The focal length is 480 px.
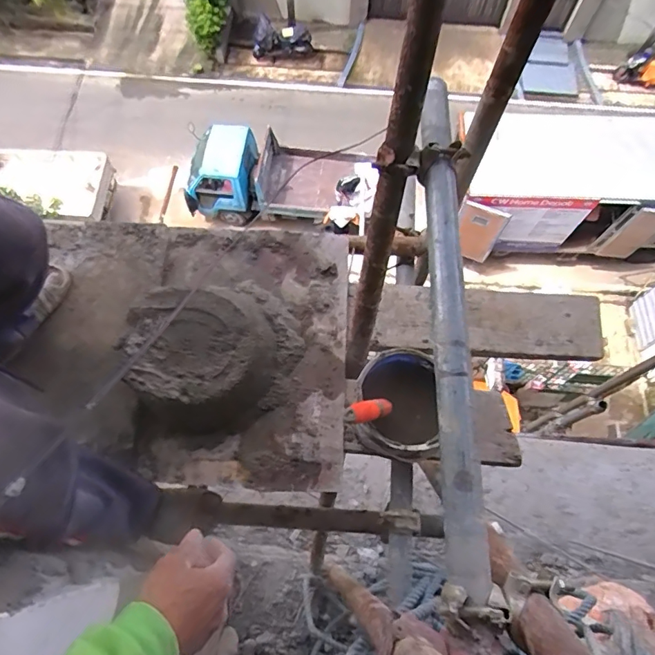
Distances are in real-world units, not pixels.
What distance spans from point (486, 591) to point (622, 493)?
1.740 metres

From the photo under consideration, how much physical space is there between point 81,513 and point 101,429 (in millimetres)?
194

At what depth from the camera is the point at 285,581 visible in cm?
172.0

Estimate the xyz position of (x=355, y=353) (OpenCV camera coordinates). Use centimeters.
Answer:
(6.0, 5.5, 102.6)

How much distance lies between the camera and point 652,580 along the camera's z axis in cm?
175.7

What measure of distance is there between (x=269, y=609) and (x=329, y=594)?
238 mm

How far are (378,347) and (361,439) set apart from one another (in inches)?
8.10

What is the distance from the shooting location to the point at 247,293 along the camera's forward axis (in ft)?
3.470

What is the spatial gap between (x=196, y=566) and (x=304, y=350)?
648mm

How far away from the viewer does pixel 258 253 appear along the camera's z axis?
3.662 feet

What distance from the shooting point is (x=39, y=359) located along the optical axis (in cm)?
99.2

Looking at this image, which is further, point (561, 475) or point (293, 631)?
point (561, 475)

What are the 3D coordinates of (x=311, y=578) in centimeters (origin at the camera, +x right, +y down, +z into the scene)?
(-5.3, 85.2, 162.8)

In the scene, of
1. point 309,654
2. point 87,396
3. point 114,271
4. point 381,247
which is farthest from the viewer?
point 309,654

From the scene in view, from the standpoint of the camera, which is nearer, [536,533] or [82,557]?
[82,557]

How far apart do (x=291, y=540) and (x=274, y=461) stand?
1.020 metres

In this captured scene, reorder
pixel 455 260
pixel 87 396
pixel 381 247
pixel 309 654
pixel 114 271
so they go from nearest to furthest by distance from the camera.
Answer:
pixel 455 260 < pixel 381 247 < pixel 87 396 < pixel 114 271 < pixel 309 654

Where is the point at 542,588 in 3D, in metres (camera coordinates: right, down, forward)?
(0.241, 0.292, 0.537)

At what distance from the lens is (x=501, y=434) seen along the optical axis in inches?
38.91

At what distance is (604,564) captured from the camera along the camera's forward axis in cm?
175.4

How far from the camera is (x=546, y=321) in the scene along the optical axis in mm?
1108

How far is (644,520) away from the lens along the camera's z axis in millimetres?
1868
